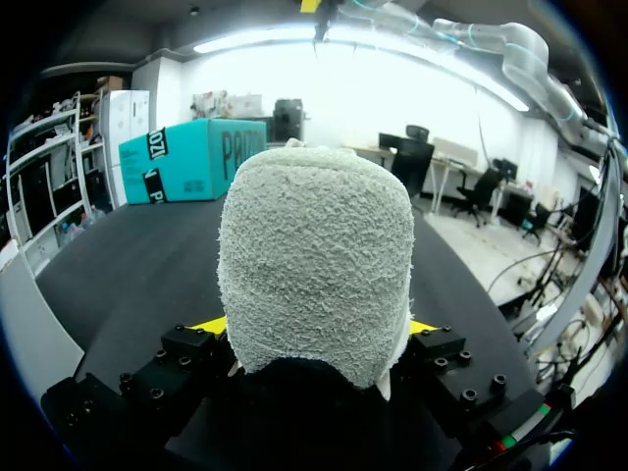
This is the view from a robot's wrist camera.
Prompt: Please tell me whether the spot at pixel column 215, row 318 or the spot at pixel column 264, row 327 is farther from the camera.
Response: the spot at pixel column 215, row 318

Prompt: What's the range from the camera to the spot at pixel column 341, row 143?
Response: 2.77m

Prompt: Distance from camera to the spot at pixel column 331, row 100: does it exceed 3.4m? Return a boolean.
Response: false

